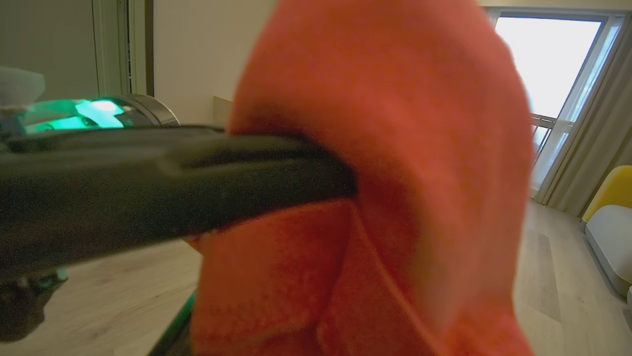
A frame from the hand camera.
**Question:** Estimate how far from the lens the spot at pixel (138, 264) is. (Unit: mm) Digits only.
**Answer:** 776

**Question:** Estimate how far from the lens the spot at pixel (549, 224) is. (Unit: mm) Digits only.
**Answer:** 2119

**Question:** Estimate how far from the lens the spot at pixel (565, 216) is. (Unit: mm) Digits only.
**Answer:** 2525

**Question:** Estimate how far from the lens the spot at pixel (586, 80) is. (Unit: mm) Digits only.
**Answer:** 2531

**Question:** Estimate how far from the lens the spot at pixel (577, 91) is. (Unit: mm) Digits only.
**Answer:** 2591

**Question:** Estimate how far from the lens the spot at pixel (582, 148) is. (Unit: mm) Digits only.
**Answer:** 2571

